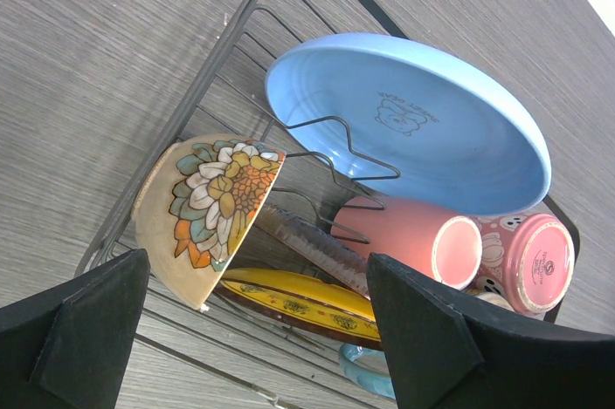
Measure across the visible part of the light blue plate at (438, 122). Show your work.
Actual size ≈ 18.1 cm
Edge pixels: (266, 84), (547, 154)
Size in the image = √((547 − 266)² + (154 − 84)²) = 290 px
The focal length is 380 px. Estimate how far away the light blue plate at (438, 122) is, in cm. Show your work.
Depth = focal length × actual size / size in the image = 380 × 18.1 / 290 = 23.7 cm
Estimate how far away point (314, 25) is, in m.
0.355
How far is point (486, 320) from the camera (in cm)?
7.4
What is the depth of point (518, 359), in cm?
6.0
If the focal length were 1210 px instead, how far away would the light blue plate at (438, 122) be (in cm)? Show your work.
Depth = focal length × actual size / size in the image = 1210 × 18.1 / 290 = 75.5 cm
